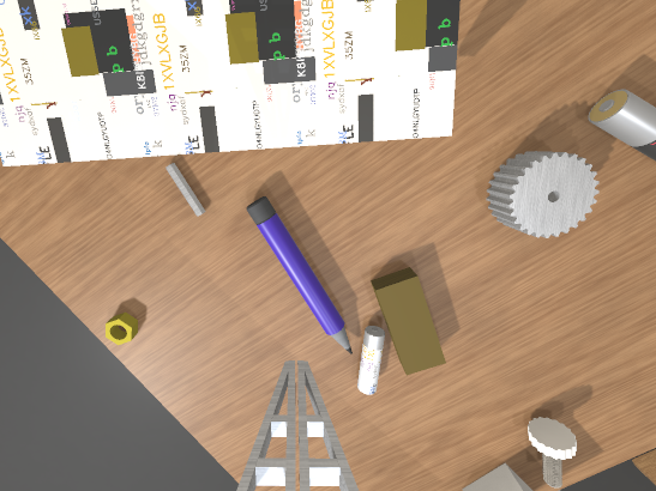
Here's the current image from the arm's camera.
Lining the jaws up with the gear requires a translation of 14.5 cm to the right and 5.8 cm up.
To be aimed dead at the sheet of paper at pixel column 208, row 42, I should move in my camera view up.
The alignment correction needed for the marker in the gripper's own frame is 0.2 cm to the right and 0.5 cm up.
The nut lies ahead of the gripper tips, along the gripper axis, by 10.3 cm.
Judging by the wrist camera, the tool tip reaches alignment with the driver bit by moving up.
